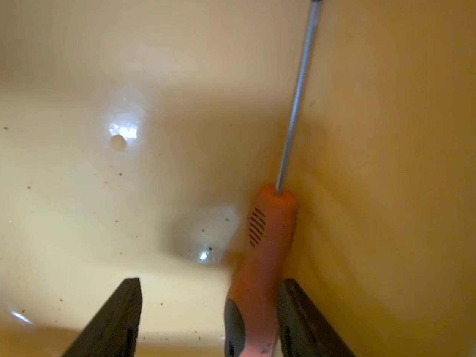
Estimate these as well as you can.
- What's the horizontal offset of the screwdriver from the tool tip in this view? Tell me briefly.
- Roughly 0.020 metres right.
